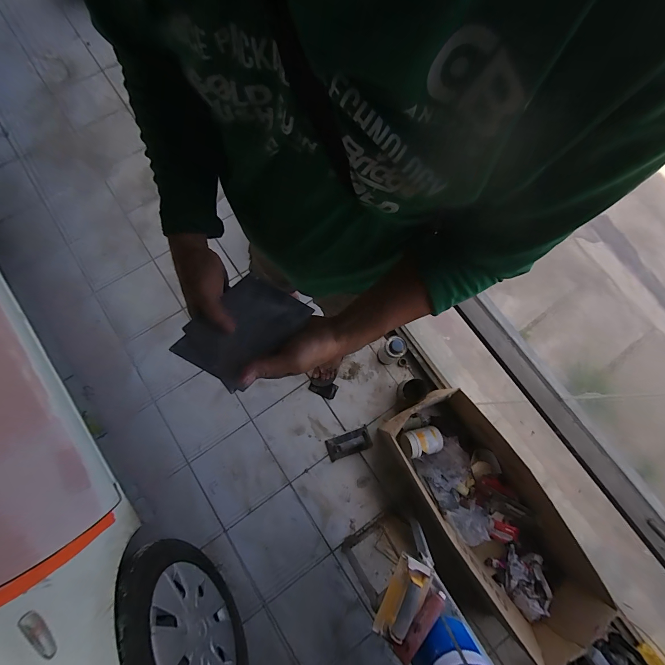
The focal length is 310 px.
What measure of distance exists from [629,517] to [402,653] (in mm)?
604

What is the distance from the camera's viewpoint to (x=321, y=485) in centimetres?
125.3

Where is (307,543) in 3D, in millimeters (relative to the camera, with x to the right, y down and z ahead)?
(-96, 826, 1222)

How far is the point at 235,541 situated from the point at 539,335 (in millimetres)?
2060

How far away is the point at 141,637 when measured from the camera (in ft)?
2.53

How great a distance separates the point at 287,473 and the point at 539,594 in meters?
0.96

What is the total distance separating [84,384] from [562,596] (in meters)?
1.93

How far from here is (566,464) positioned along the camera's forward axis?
1.46m

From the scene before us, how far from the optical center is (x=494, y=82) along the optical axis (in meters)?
0.17

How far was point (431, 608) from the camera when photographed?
30.05 inches

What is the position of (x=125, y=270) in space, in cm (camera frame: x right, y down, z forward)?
(-92.4, -27.7, 139.4)

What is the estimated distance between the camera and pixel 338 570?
120.4cm

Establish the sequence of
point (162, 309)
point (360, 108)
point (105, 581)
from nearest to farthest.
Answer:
point (360, 108), point (105, 581), point (162, 309)

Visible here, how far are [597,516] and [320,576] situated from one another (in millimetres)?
1197

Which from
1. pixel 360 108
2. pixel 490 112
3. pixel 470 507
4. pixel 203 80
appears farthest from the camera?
pixel 470 507

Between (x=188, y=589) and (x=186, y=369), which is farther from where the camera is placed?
(x=186, y=369)

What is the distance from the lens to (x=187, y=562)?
106.9 cm

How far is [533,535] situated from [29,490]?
1.53 metres

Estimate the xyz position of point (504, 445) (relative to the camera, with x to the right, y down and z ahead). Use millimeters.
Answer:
(631, 416, 1144)

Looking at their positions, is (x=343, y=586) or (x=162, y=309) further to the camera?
(x=162, y=309)

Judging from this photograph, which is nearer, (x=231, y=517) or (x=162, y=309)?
(x=231, y=517)

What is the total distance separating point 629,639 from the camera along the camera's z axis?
1.11 metres

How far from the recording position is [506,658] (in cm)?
111.8
